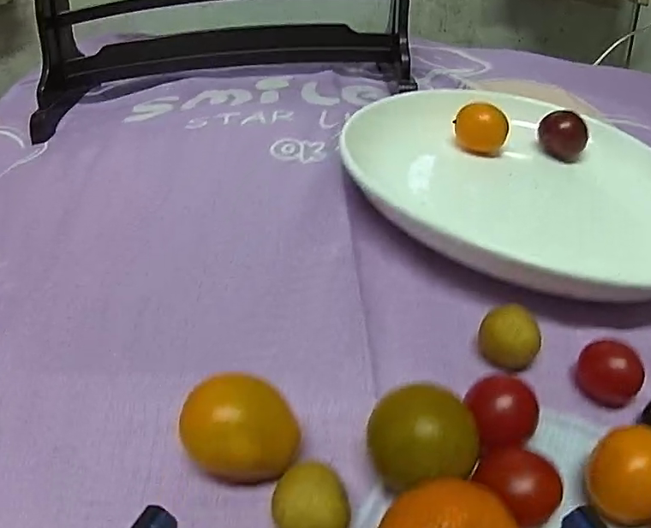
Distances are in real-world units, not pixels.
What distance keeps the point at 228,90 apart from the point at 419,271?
30.7cm

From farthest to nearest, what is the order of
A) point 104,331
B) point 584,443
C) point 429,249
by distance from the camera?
point 429,249
point 104,331
point 584,443

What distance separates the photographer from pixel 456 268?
267 millimetres

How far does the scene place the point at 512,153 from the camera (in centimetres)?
37.6

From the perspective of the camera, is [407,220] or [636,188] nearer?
[407,220]

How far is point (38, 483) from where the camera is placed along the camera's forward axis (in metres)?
0.167

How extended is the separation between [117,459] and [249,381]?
0.204 ft

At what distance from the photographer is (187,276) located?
0.853ft

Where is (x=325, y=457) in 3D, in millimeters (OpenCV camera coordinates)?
(-1, 69, 180)

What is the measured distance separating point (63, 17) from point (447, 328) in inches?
18.60

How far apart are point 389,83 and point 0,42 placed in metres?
1.009

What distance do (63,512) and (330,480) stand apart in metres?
0.100

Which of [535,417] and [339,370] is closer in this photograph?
[535,417]

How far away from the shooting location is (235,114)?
1.376ft

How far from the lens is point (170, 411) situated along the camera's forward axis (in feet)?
0.641

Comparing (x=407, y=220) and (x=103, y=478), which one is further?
(x=407, y=220)

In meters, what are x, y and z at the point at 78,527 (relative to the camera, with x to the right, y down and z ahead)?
(-0.090, 0.088, 0.154)

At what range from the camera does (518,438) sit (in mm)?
168

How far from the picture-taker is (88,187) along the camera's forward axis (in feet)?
1.104

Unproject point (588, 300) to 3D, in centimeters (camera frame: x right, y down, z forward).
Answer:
(13.7, 1.5, 25.1)

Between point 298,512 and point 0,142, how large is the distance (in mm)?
453

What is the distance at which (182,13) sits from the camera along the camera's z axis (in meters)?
1.014

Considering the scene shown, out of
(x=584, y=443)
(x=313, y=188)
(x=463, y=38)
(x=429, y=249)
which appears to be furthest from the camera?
(x=463, y=38)
